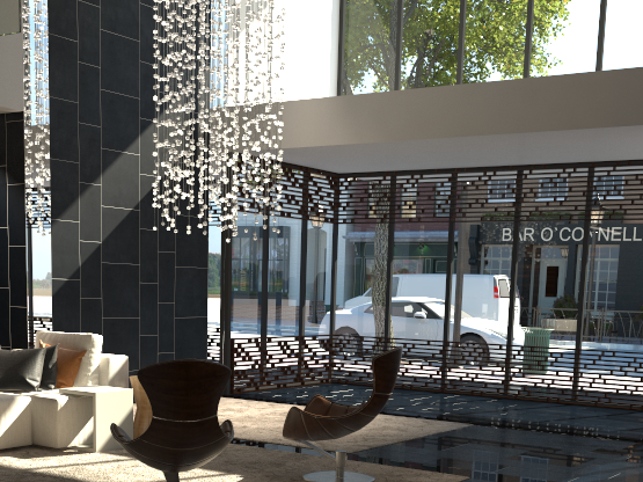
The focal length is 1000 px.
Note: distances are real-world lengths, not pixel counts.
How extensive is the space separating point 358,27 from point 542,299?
14.3 feet

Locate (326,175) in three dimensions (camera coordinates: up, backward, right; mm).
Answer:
(812, -13523, 59)

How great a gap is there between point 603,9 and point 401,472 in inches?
277

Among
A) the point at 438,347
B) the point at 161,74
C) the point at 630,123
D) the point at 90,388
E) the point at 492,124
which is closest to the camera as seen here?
the point at 90,388

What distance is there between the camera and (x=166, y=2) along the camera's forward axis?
1021 centimetres

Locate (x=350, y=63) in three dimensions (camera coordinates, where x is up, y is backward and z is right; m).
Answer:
(2.25, -13.88, 0.38)

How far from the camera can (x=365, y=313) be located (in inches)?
532

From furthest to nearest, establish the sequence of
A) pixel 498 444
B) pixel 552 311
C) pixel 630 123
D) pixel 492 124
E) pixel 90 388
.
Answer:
1. pixel 552 311
2. pixel 492 124
3. pixel 630 123
4. pixel 498 444
5. pixel 90 388

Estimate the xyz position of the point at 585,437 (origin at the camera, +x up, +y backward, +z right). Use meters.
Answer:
(-1.79, -9.09, 2.44)

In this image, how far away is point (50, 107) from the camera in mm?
9800

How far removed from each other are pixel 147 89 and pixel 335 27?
3.78m

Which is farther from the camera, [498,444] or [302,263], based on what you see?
[302,263]

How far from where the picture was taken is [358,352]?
1345cm

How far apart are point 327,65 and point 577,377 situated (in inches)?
205

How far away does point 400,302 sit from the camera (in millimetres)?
13240

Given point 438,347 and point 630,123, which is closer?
point 630,123

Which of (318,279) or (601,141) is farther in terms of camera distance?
(318,279)

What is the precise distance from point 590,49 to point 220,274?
4912 mm

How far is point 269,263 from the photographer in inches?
498

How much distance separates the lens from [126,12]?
1069 cm

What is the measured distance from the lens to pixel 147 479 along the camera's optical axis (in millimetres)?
6423

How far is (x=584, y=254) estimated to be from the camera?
11.9m

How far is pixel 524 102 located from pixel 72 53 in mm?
4311
